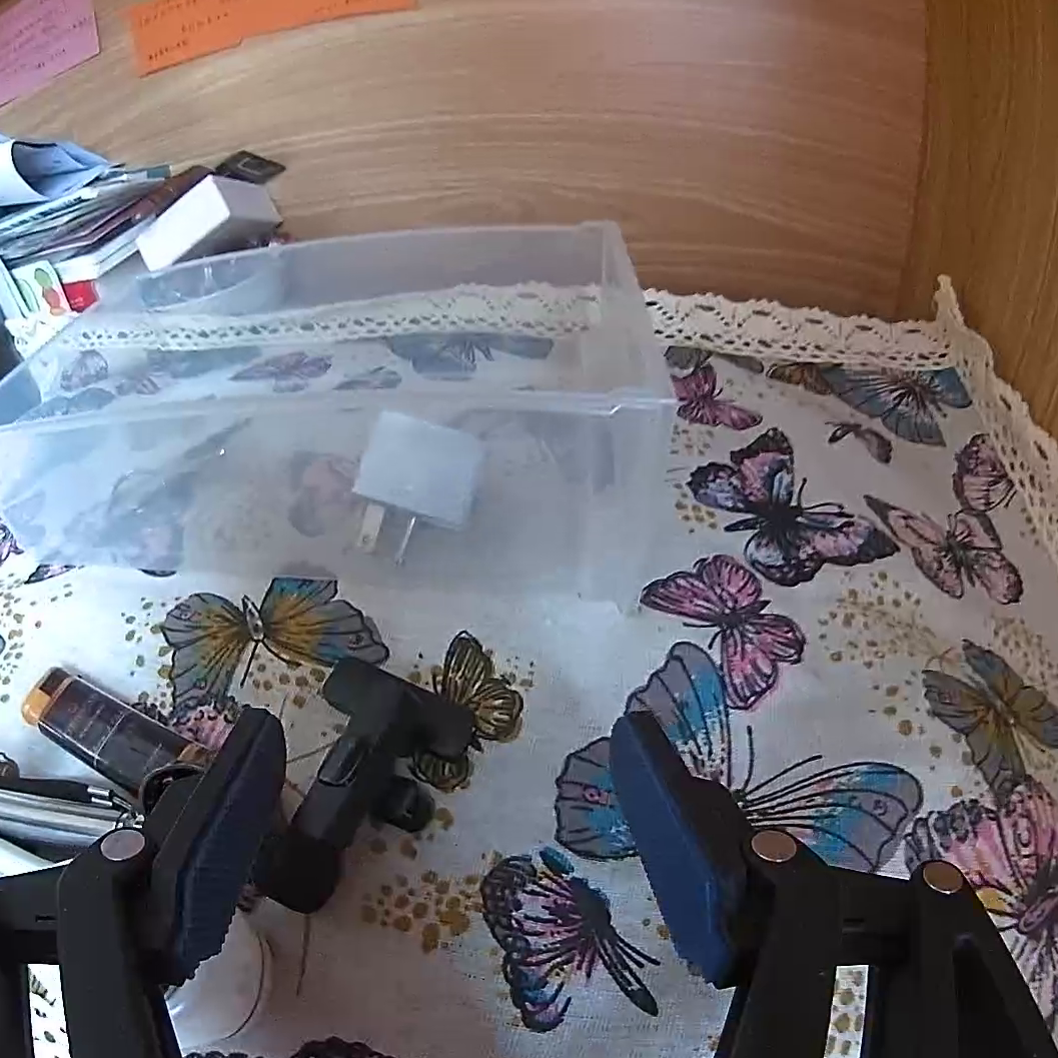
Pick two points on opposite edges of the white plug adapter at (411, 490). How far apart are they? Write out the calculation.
Actual size ≈ 3.2 cm
Endpoints: (358, 474), (469, 508)
Apparent size = √((469 - 358)² + (508 - 474)²) = 116 px
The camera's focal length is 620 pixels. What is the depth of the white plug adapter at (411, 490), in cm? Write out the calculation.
Distance = focal length × actual size / apparent size = 620 × 3.2 / 116 = 17.1 cm
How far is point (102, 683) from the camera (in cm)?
18.6
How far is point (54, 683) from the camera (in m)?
0.17
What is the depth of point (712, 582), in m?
0.19
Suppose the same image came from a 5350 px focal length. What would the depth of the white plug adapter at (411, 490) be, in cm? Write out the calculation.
Distance = focal length × actual size / apparent size = 5350 × 3.2 / 116 = 147.6 cm
